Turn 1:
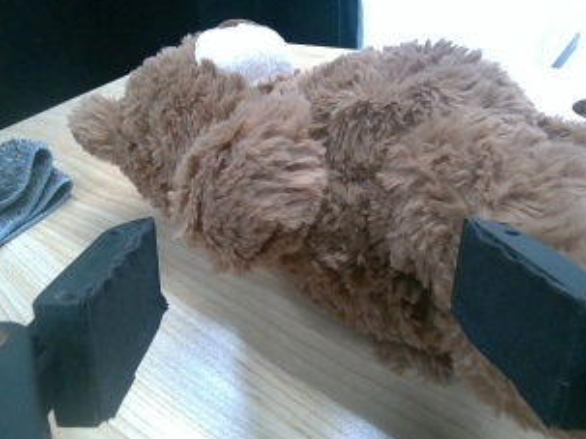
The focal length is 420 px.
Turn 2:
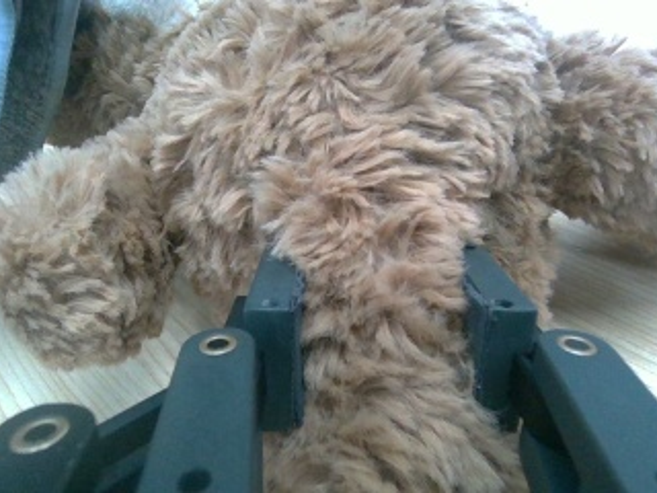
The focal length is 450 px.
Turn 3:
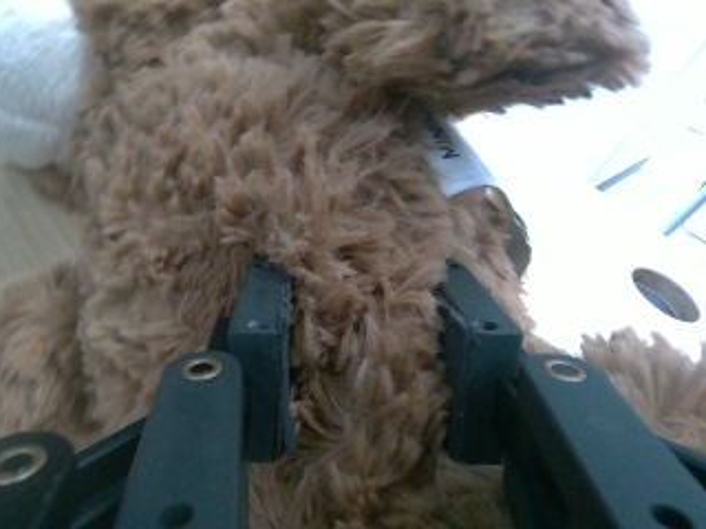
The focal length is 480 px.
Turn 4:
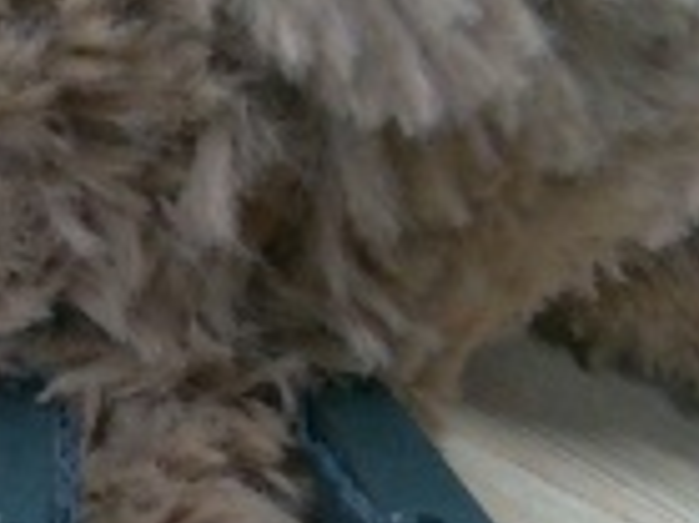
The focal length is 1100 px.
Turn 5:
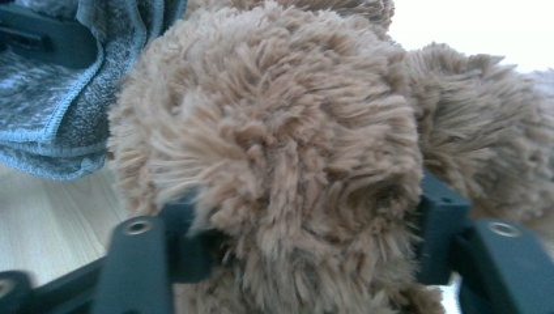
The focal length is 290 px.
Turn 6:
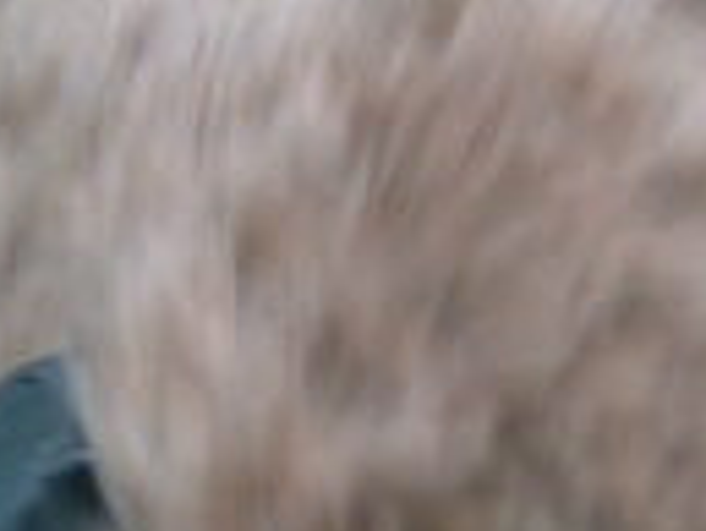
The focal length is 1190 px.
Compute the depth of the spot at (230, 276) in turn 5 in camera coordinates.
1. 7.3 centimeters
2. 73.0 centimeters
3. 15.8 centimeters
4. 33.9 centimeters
1
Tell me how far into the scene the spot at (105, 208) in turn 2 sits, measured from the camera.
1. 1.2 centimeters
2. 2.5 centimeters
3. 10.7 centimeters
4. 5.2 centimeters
3
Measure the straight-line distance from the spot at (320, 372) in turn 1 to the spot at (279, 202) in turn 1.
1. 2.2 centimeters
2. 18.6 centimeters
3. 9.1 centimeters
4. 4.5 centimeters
3
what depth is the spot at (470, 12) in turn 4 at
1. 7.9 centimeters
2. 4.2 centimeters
1
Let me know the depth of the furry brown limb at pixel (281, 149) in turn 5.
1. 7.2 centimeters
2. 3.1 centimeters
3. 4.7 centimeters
1
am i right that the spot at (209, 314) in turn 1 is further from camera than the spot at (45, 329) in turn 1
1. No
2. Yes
2
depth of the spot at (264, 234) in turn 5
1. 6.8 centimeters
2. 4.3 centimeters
1
